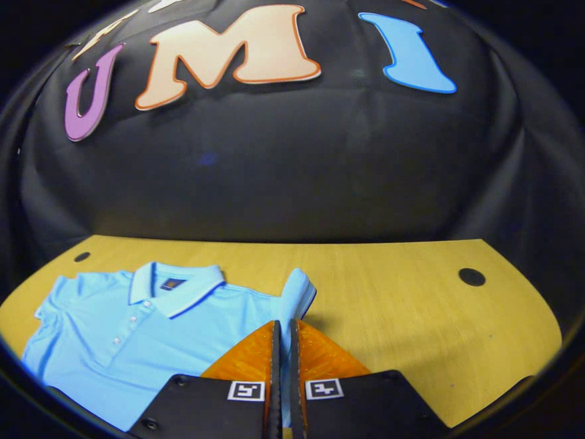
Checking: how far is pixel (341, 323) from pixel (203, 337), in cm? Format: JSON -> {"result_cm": 16.2}
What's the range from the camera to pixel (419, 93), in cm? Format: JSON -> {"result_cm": 28.0}
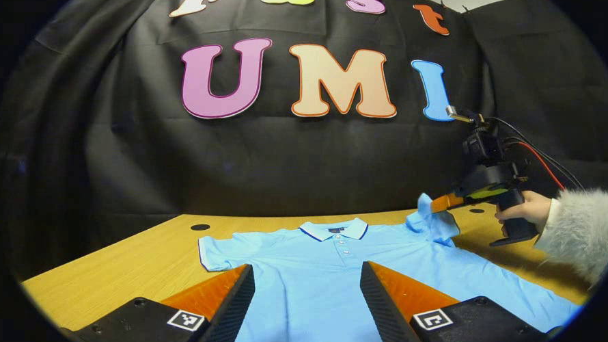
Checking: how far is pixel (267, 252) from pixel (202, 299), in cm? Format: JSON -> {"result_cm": 28.1}
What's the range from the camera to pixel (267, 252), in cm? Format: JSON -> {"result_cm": 35.1}
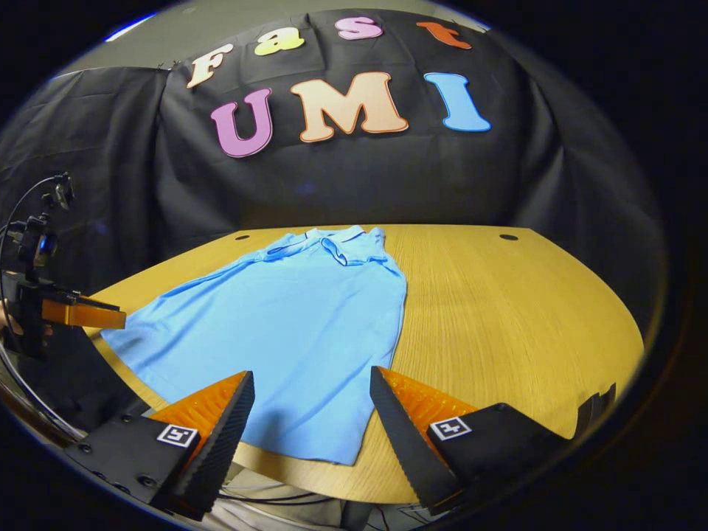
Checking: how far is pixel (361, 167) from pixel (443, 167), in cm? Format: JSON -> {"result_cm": 27.3}
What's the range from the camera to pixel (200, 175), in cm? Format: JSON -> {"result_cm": 78.9}
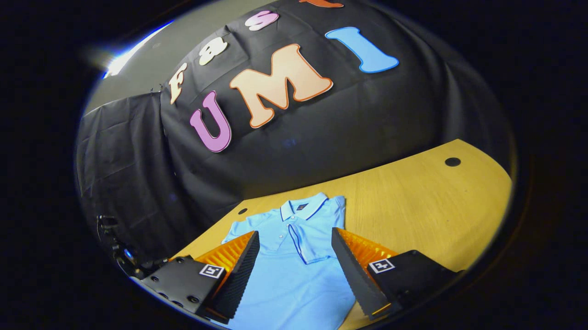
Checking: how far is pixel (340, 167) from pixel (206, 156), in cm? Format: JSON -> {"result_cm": 69.1}
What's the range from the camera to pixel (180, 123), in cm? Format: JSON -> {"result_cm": 67.7}
